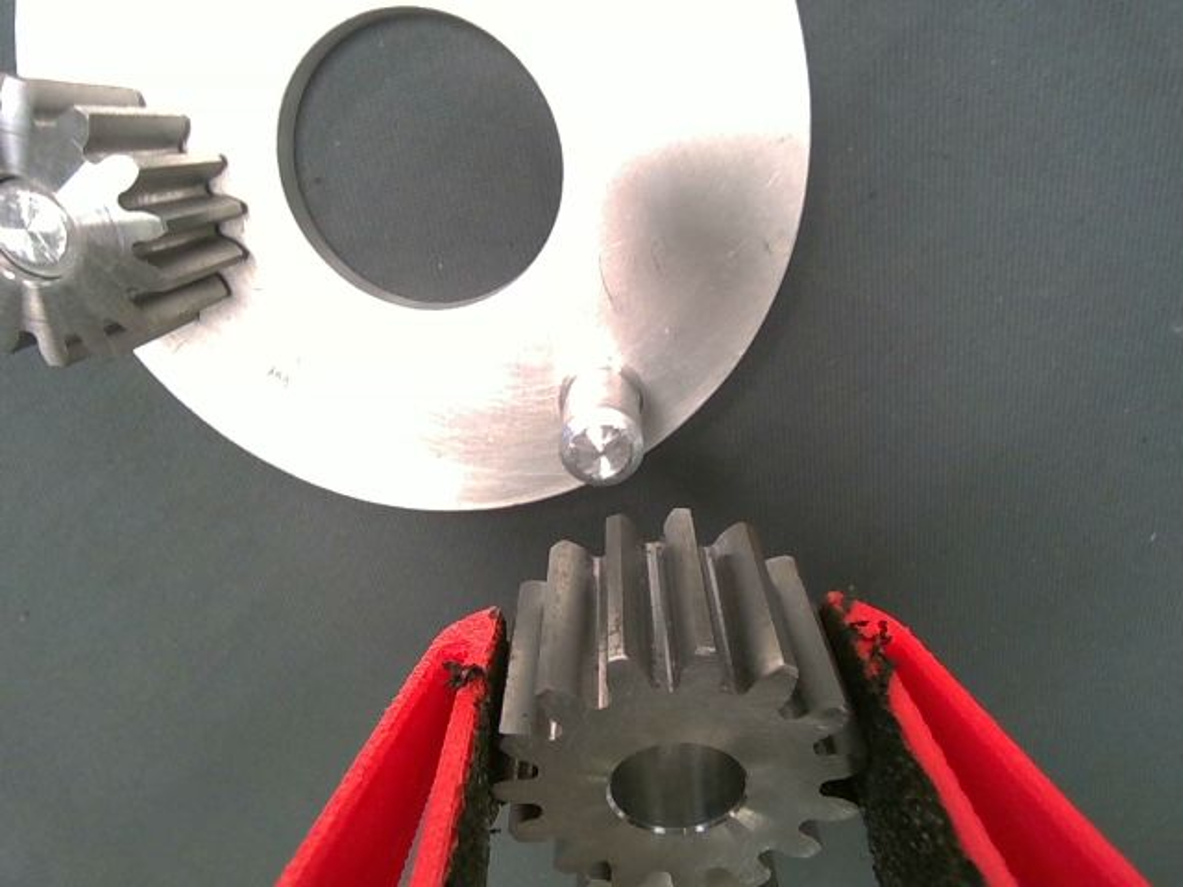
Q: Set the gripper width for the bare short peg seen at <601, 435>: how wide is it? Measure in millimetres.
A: approximately 14 mm
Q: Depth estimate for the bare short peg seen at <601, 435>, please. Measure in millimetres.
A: approximately 119 mm
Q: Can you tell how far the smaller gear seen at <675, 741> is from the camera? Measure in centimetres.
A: approximately 7.6 cm
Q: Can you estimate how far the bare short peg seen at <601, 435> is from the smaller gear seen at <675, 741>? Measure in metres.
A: approximately 0.055 m
